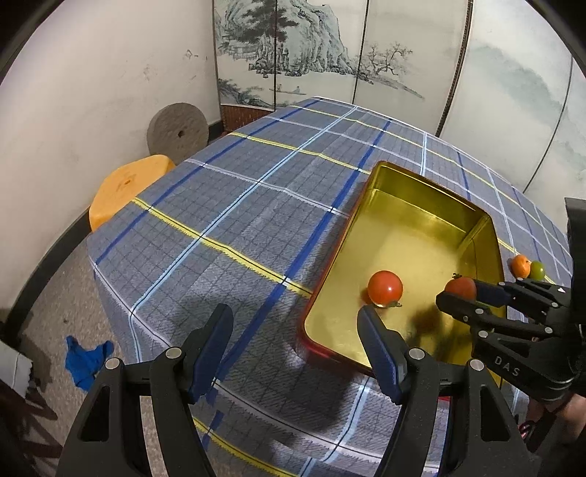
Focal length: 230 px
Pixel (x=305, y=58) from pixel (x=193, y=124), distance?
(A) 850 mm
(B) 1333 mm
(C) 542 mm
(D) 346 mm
(A)

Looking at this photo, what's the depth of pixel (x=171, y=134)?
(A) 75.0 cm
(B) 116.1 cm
(B)

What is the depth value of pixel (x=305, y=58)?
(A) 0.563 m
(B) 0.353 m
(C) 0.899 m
(C)

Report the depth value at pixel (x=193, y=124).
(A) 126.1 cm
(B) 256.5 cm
(A)

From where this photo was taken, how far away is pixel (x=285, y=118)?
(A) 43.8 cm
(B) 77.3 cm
(A)

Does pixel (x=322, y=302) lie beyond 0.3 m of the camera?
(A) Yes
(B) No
(B)

